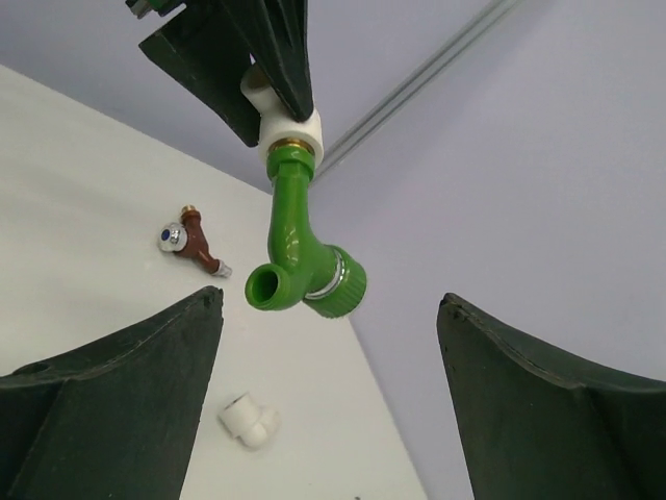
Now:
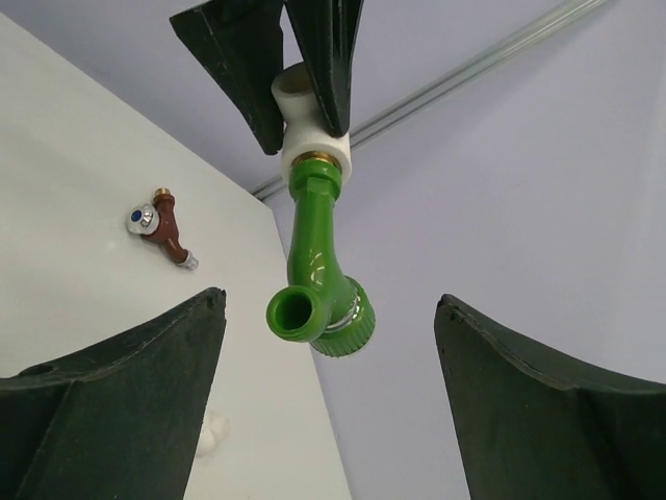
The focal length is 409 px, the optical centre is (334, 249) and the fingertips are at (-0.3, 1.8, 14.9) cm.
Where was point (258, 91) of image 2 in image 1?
[227, 92]
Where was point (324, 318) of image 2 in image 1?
[298, 287]
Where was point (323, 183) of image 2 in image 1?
[293, 167]
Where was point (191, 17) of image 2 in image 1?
[155, 40]
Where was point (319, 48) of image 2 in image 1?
[264, 46]
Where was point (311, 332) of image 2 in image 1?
[282, 301]
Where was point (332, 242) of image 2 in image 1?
[307, 218]
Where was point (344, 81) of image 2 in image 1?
[301, 69]
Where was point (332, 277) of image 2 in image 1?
[308, 248]
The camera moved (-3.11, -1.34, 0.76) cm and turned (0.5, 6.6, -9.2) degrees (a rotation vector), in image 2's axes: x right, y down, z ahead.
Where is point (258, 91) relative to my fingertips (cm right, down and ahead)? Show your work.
Same point in image 1: (227, 92)
Lens distortion: small
Corrected for the turn = (227, 92) rotated by (-0.5, -6.6, 9.2) degrees = (203, 71)
Disparity in x = 203 − 258 = -55 px
Pixels from centre = 203 − 334 = -131 px
Depth = (focal length × move right − pixels from centre × move ahead) ÷ disparity = (409 × (-3.11) − (-131) × 0.76) ÷ (-55) = (-1271.99 − (-99.56)) ÷ (-55) = -1172.43 ÷ (-55) = 21.3 cm
Right of the camera = (x − centre x) × depth ÷ focal length = (258 − 334) × 21.3 ÷ 409 = -4.0 cm
Down from the camera = (y − centre y) × depth ÷ focal length = (91 − 249) × 21.3 ÷ 409 = -8.2 cm
Offset = (right, down, depth) − fingertips = (-4.0, -8.2, 21.3) − (-0.3, 1.8, 14.9) = (-3.7, -10.0, 6.4) cm
Is that point where the fingertips would close? no
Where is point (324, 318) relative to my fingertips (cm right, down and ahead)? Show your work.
Same point in image 1: (298, 287)
Lens distortion: small
Corrected for the turn = (298, 287) rotated by (-0.5, -6.6, 9.2) degrees = (244, 281)
Disparity in x = 244 − 324 = -80 px
Pixels from centre = 244 − 334 = -90 px
Depth = (focal length × move right − pixels from centre × move ahead) ÷ disparity = (409 × (-3.11) − (-90) × 0.76) ÷ (-80) = (-1271.99 − (-68.4)) ÷ (-80) = -1203.59 ÷ (-80) = 15.0 cm
Right of the camera = (x − centre x) × depth ÷ focal length = (324 − 334) × 15.0 ÷ 409 = -0.4 cm
Down from the camera = (y − centre y) × depth ÷ focal length = (318 − 249) × 15.0 ÷ 409 = 2.5 cm
Offset = (right, down, depth) − fingertips = (-0.4, 2.5, 15.0) − (-0.3, 1.8, 14.9) = (-0.1, 0.7, 0.1) cm
Is that point where the fingertips would close? yes
